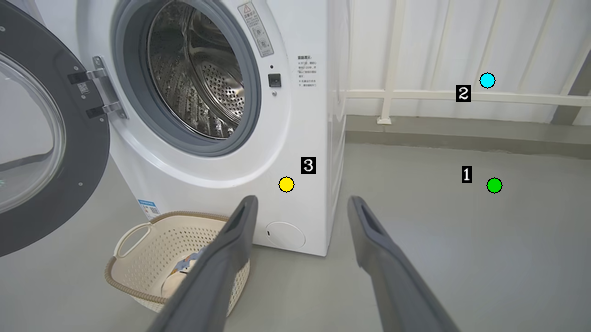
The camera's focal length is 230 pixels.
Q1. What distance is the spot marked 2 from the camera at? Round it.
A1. 95 cm

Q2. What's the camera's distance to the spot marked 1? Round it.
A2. 76 cm

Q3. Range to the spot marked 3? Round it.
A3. 47 cm

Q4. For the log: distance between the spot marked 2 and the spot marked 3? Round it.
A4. 105 cm

